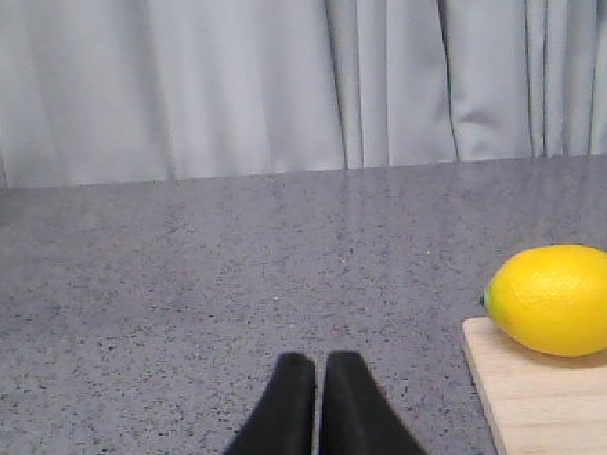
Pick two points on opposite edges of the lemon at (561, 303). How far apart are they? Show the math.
Real size ≈ 7.1 cm
Edges: (533, 351), (595, 249)
Apparent size = sqrt((595 - 533)^2 + (351 - 249)^2) = 119 px
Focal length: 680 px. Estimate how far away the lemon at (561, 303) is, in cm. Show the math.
Depth = focal length * real size / apparent size = 680 * 7.1 / 119 = 40.6 cm
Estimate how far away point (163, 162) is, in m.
0.754
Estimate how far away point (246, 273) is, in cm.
56.5
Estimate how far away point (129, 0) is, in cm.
68.0
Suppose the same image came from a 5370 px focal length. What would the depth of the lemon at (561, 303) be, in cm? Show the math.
Depth = focal length * real size / apparent size = 5370 * 7.1 / 119 = 320.4 cm
